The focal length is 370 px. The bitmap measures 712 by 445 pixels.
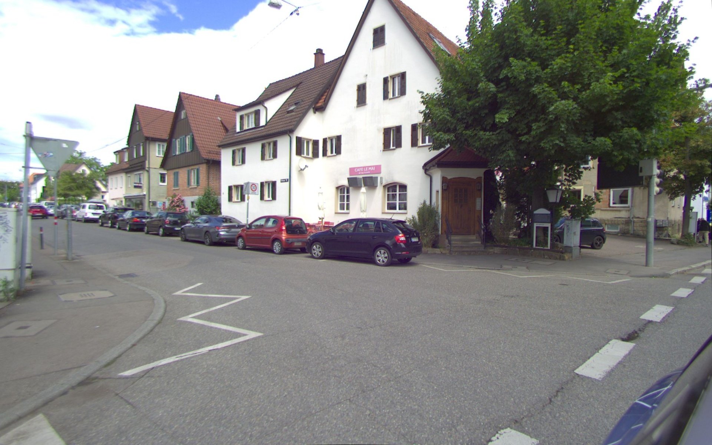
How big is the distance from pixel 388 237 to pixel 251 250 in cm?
639

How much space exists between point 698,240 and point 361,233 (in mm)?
22602

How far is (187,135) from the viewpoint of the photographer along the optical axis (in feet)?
101

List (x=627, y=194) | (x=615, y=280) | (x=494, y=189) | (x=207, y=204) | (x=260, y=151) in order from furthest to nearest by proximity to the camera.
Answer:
(x=627, y=194) > (x=207, y=204) > (x=260, y=151) > (x=494, y=189) > (x=615, y=280)

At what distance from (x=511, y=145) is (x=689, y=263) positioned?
295 inches

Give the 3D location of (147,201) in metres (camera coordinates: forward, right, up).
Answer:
(37.99, -21.07, 1.64)

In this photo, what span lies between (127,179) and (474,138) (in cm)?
4250

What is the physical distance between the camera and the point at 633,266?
1130 cm

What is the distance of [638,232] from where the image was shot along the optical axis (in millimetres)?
28284

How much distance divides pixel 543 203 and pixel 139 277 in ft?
44.9

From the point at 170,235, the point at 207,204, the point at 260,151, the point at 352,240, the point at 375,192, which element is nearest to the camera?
the point at 352,240

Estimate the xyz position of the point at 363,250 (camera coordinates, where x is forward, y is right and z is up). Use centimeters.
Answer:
(1173, 41, -99)

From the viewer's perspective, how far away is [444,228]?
51.3 feet

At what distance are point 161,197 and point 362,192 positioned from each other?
30.3 m

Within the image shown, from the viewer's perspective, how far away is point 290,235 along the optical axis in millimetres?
13996

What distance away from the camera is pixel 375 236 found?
11503 mm

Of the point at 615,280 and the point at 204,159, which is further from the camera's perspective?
the point at 204,159

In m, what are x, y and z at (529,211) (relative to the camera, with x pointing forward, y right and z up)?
(15.84, 7.67, 0.28)

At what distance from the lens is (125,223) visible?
2479cm

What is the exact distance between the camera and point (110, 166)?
157 feet

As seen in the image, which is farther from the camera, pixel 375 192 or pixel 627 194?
pixel 627 194

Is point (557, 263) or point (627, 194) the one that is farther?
point (627, 194)

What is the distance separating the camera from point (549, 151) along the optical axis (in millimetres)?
11350
